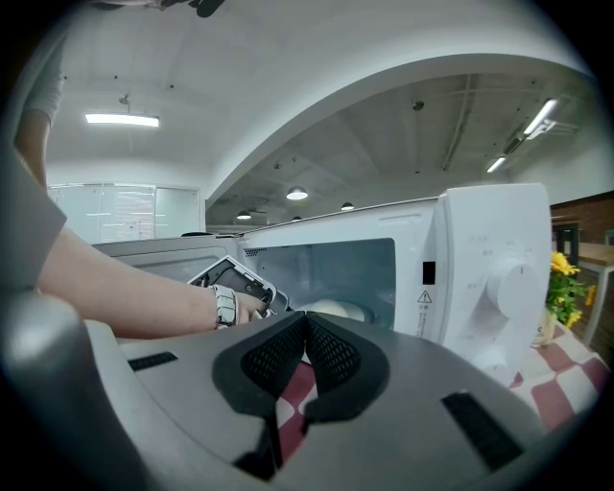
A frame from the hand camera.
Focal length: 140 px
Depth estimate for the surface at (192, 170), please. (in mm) 2512 mm
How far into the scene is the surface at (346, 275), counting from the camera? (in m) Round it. 0.43 m
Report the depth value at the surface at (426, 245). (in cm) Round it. 11 cm
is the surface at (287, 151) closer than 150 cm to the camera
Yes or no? no
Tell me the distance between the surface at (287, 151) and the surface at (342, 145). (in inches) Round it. 48 in
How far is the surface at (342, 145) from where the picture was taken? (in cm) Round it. 284 cm
